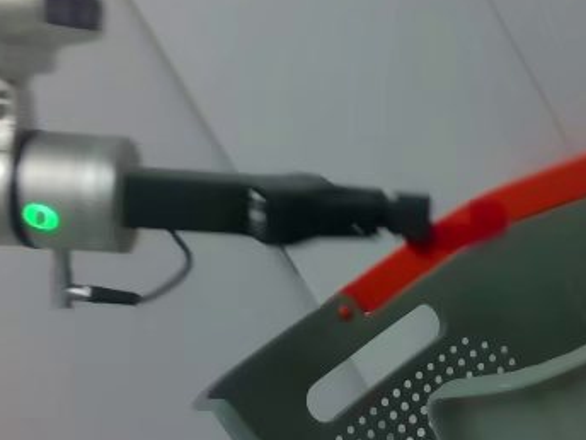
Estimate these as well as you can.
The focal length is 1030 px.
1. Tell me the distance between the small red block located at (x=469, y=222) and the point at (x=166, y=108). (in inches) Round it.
Straight line: 15 inches.
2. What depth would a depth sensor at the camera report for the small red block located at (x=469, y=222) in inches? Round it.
27 inches, roughly.
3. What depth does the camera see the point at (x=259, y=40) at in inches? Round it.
Somewhere near 33 inches.
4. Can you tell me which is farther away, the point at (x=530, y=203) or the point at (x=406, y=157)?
The more distant is the point at (x=406, y=157).
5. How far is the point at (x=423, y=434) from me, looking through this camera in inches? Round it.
It's about 26 inches away.
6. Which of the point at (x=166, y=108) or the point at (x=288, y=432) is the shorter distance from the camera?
The point at (x=288, y=432) is nearer.
